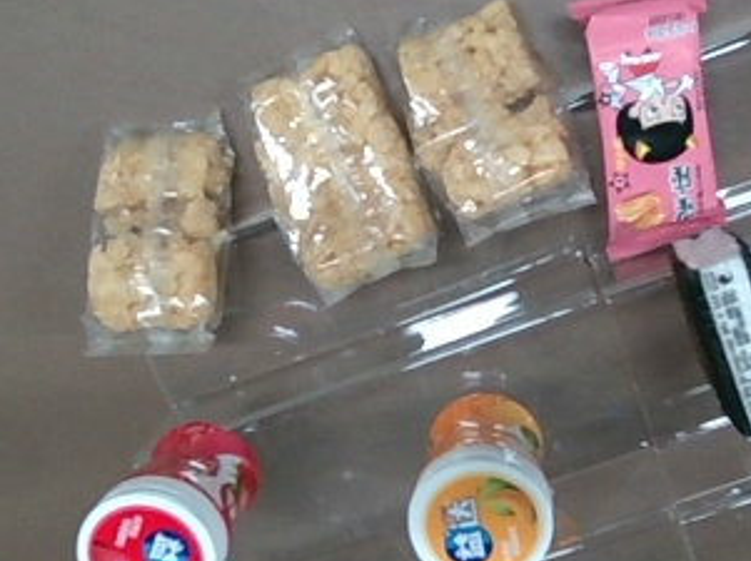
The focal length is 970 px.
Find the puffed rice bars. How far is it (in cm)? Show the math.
Pixel: (335, 170)
Edges: (295, 71), (381, 278)
Span in the image = √((381 − 295)² + (278 − 71)²) = 224 px
True span ≈ 10.8 cm
Depth = focal length × true span / span in the image = 970 × 10.8 / 224 = 46.8 cm
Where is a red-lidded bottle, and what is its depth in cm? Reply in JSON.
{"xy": [163, 537], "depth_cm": 36.7}
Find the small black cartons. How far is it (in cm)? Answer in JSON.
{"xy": [734, 332], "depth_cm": 36.7}
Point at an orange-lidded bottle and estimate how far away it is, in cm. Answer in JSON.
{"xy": [482, 489], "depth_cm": 35.7}
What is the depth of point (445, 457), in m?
0.367
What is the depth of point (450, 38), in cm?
45.3
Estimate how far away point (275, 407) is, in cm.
53.1
